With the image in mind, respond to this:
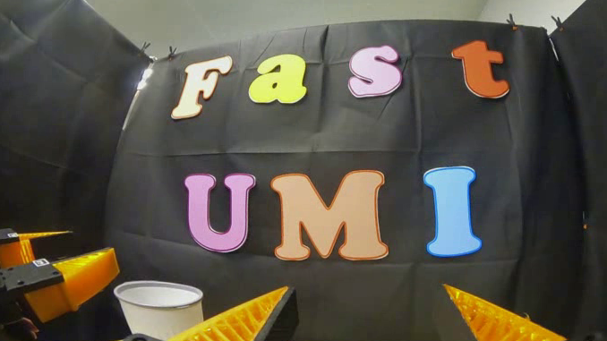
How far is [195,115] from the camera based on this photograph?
1048 millimetres

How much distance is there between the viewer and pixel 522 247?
0.629 m

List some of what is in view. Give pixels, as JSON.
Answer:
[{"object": "bin", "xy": [159, 306]}]

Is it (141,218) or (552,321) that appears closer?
(552,321)

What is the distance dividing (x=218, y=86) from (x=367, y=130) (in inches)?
23.86

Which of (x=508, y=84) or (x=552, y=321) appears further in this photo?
(x=508, y=84)

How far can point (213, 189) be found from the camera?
0.946m

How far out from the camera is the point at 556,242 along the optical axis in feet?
1.950

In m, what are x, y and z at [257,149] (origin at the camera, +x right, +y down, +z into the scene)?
(-0.149, -0.079, 0.939)

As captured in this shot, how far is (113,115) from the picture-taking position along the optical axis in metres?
1.033

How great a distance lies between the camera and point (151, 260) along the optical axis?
91.6 centimetres

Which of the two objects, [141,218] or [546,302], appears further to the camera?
[141,218]

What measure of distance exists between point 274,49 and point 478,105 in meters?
0.758

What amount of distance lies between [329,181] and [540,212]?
63.7 cm

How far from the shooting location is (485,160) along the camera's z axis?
0.737 m

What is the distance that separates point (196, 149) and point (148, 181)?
244 millimetres

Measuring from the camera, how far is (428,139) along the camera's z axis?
0.801 m

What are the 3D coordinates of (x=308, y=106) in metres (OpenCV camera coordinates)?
(0.011, -0.237, 0.935)
